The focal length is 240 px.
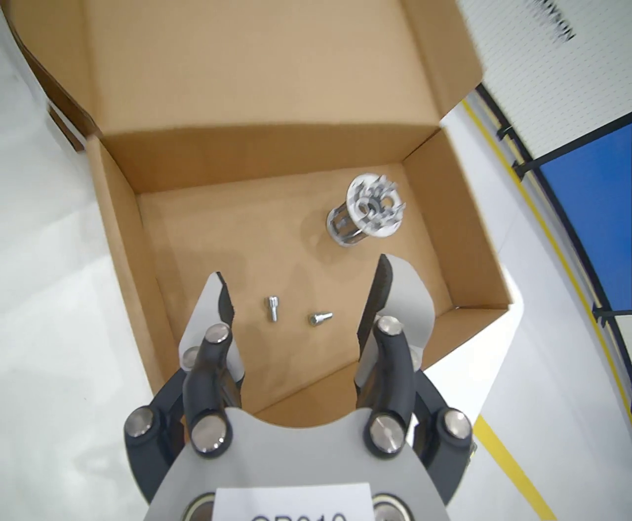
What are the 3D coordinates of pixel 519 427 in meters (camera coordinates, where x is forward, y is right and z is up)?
(1.096, 1.058, -0.842)

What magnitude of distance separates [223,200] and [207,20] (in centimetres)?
13.1

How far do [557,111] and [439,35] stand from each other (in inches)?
69.15

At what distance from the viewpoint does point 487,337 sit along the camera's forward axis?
0.30 m

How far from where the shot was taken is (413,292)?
0.297ft

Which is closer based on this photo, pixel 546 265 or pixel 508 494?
pixel 508 494

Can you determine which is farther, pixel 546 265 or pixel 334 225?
pixel 546 265

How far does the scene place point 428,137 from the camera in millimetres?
256

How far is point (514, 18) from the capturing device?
44.11 inches

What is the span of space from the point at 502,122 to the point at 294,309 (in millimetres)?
2034

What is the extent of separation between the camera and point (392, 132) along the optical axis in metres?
0.23

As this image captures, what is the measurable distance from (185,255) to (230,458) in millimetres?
169

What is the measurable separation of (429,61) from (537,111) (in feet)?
5.83

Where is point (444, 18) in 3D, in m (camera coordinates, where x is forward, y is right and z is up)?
(0.214, 0.137, 0.239)

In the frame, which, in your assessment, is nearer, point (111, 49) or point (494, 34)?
point (111, 49)

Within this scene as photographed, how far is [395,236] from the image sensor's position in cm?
26.8

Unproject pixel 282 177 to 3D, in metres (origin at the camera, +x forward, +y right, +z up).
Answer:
(0.236, -0.025, 0.079)

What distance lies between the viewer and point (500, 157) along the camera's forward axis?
1425mm

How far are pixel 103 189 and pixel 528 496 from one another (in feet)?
6.48

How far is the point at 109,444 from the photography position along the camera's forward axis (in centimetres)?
14.9

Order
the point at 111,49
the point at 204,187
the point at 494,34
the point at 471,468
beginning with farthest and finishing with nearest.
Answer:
1. the point at 494,34
2. the point at 471,468
3. the point at 204,187
4. the point at 111,49

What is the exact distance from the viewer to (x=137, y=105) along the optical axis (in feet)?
0.45

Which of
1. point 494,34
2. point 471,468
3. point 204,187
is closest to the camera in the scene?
point 204,187
